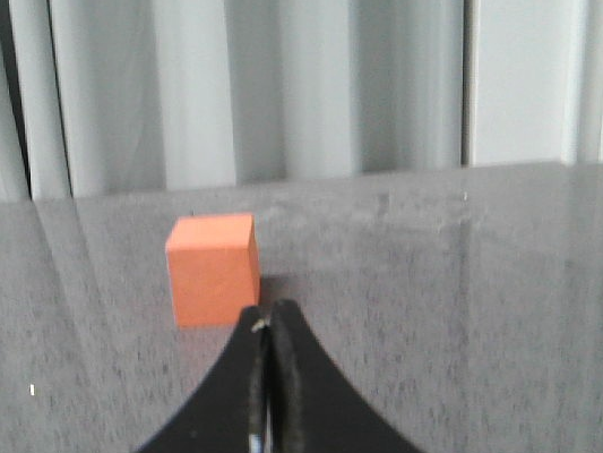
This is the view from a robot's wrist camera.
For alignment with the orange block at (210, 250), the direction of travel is left.
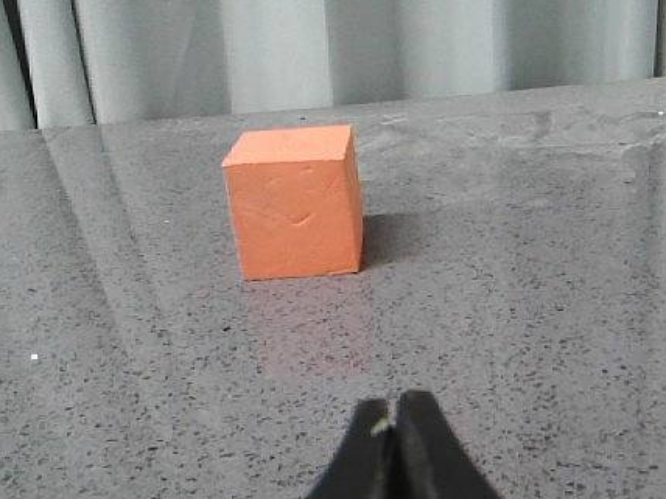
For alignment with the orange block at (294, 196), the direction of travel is left.
